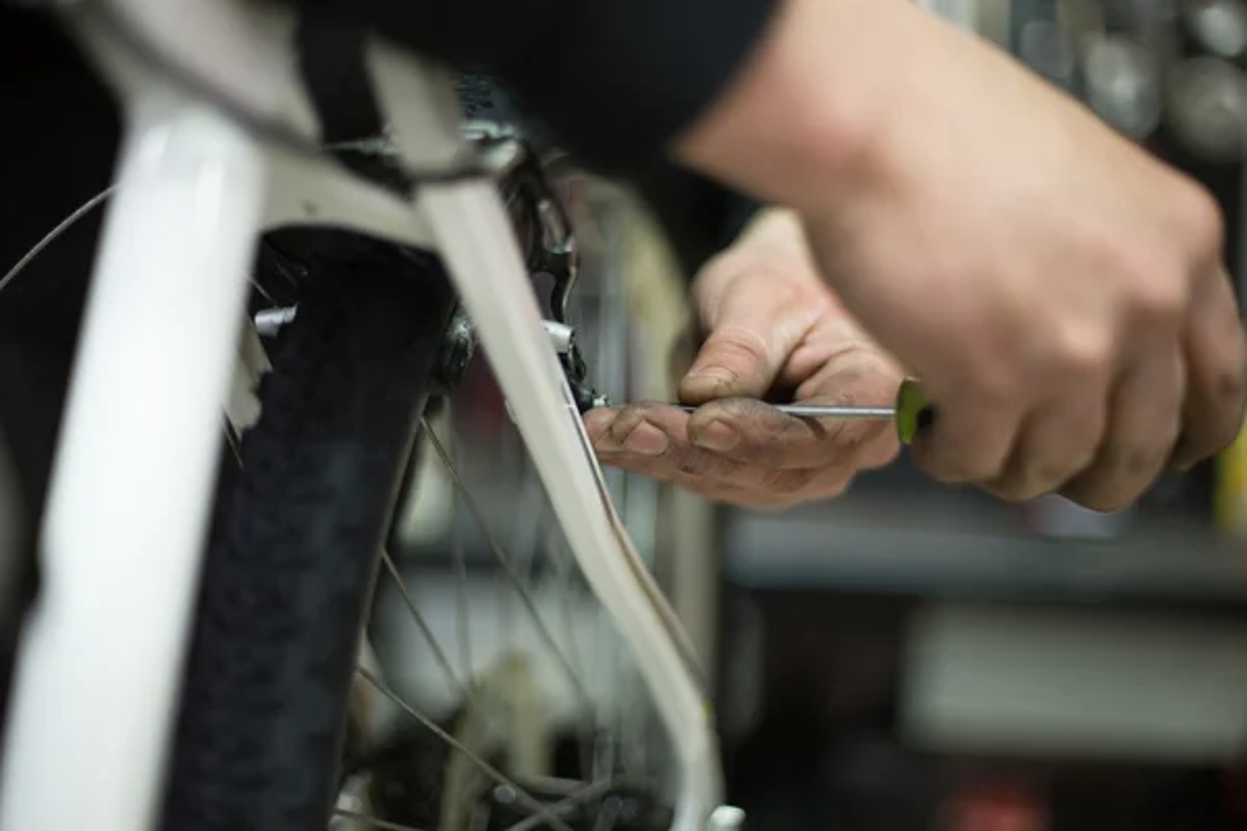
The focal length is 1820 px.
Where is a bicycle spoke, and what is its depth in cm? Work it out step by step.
Position in the image: (512, 574)
Edges: (429, 433), (591, 709)
Apparent size = √((591 - 429)² + (709 - 433)²) = 320 px
True size ≈ 12.4 cm
Distance = focal length · true size / apparent size = 1820 · 12.4 / 320 = 70.5 cm
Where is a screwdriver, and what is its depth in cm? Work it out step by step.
Position in the image: (898, 412)
Edges: (676, 406), (934, 412)
Apparent size = √((934 - 676)² + (412 - 406)²) = 258 px
True size ≈ 7.9 cm
Distance = focal length · true size / apparent size = 1820 · 7.9 / 258 = 55.7 cm
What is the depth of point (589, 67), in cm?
43.2
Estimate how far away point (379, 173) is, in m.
0.476
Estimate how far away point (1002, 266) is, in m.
0.464
